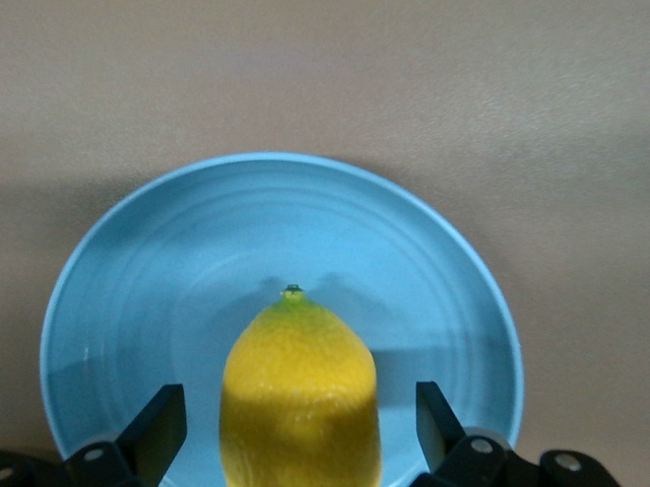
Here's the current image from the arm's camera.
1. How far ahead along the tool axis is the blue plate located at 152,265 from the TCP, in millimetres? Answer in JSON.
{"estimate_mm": 7}
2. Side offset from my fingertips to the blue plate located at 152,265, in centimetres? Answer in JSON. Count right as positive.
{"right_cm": -6.2}
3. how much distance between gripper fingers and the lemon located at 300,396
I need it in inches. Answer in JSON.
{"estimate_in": 1.8}
